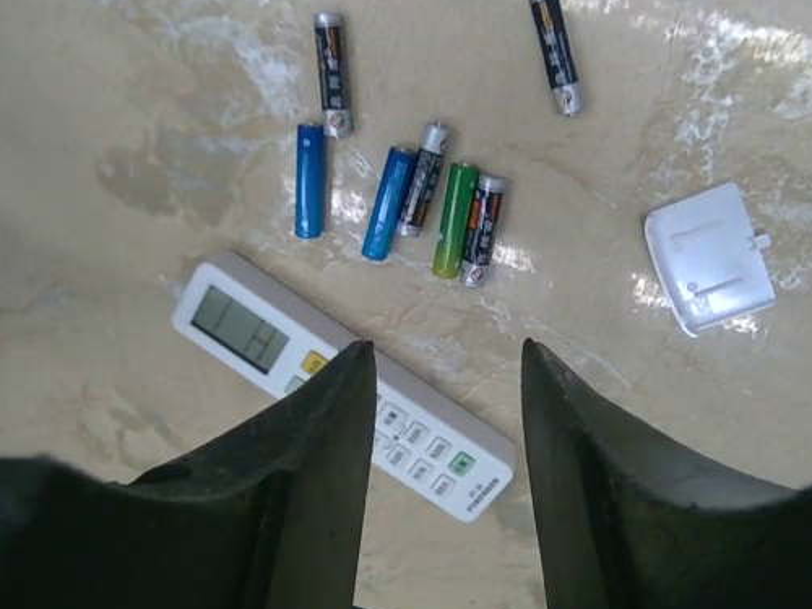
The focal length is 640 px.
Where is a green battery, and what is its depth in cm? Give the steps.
Location: (463, 174)
Opposite edges: (443, 276), (465, 163)
Size in pixels = √((465 − 443)² + (276 − 163)²) = 115 px
Physical size ≈ 4.3 cm
Depth = focal length × physical size ÷ size in pixels = 640 × 4.3 ÷ 115 = 23.9 cm
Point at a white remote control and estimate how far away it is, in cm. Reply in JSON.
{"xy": [236, 312], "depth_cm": 24.9}
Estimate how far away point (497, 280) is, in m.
0.247
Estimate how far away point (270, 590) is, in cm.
6.1
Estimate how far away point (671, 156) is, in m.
0.221
